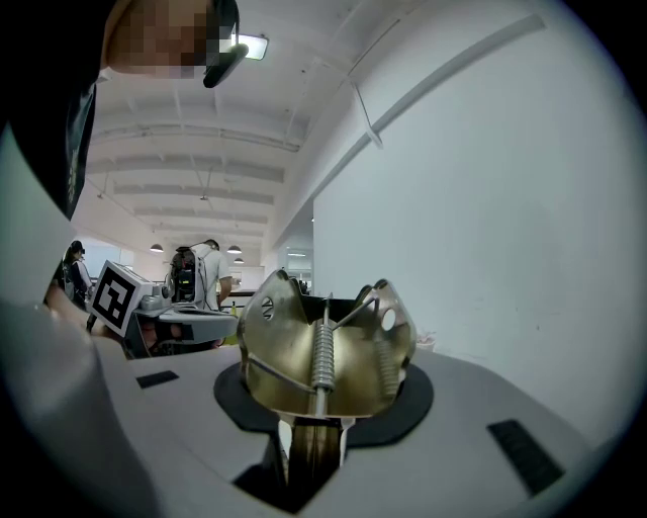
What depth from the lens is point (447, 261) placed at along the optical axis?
50.3 centimetres

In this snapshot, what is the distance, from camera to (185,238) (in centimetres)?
437.8

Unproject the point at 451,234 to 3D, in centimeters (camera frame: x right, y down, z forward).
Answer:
(48.4, -9.1, 49.2)

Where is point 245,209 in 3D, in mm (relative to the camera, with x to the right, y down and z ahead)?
(-2607, -1540, 4468)

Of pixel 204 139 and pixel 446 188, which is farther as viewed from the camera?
pixel 204 139

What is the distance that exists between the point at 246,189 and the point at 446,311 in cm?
460.9

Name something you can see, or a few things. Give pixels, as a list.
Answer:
- clip [324,355]

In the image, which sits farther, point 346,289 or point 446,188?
point 346,289

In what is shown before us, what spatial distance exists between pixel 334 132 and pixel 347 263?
50.77 inches

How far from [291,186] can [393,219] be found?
224.7cm

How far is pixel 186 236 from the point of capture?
4.381m

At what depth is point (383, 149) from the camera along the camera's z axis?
79.2cm

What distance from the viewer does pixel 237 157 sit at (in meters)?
2.472

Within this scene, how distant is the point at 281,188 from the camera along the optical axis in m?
3.280

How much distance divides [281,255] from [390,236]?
419.4 centimetres

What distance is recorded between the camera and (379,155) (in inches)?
32.54

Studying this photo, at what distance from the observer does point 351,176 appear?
108.4 cm

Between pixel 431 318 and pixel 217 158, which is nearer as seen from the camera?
pixel 431 318
